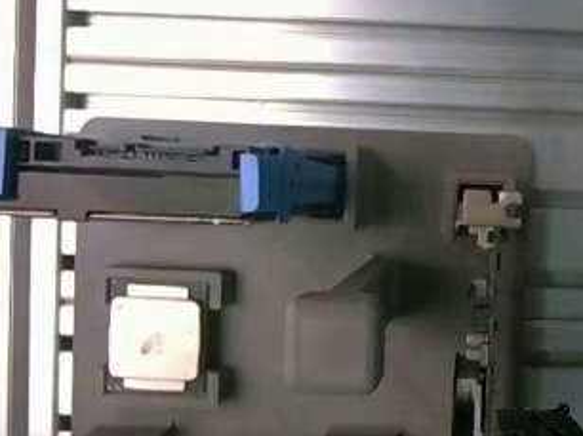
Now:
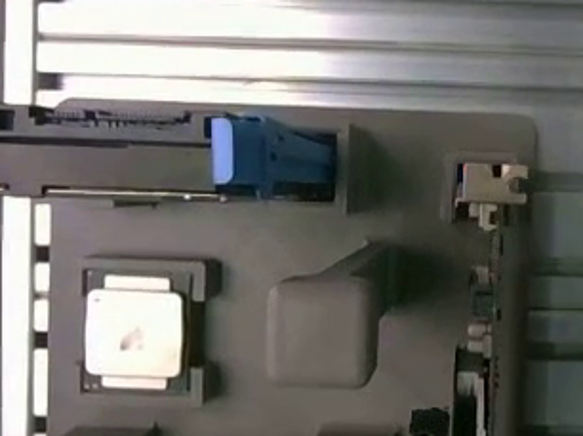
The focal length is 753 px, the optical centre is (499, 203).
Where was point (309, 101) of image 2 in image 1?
[319, 122]
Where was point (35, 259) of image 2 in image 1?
[61, 267]
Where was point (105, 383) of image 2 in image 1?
[127, 385]
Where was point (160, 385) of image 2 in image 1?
[179, 387]
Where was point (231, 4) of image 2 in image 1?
[247, 30]
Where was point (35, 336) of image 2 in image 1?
[60, 339]
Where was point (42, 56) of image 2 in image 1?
[70, 77]
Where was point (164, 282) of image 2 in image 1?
[183, 291]
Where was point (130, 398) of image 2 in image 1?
[150, 399]
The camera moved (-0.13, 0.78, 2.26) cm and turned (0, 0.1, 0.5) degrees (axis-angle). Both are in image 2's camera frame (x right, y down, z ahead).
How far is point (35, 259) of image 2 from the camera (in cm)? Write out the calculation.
Match in image 1: (61, 267)
Lens distortion: too large to triangulate
Depth by eye ≈ 34.4 cm
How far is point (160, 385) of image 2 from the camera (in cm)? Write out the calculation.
Match in image 1: (179, 387)
Lens distortion: small
Corrected for the turn = (179, 387) rotated by (0, -0.1, -0.5) degrees = (179, 390)
Shift in x = 179 − 160 = 19 px
Pixels from centre = 179 − 499 = -320 px
Depth = (focal length × move right − pixels from centre × move ahead) / shift = (753 × (-0.13) − (-320) × 2.26) / 19 = (-97.89 − (-723.2)) / 19 = 625.31 / 19 = 32.9 cm
